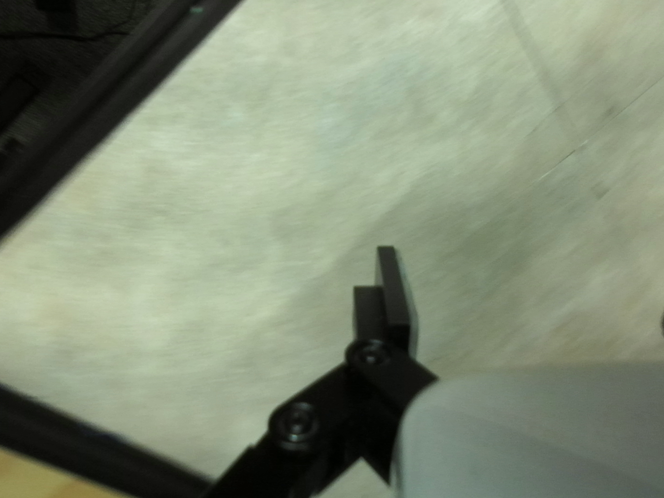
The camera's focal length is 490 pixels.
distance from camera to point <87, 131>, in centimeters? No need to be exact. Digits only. 20
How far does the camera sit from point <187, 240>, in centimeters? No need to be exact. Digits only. 24
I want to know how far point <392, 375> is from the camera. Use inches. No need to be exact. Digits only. 4
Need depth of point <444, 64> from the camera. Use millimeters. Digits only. 226
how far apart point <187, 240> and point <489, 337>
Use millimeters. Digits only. 209
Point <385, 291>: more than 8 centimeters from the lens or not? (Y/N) Y.
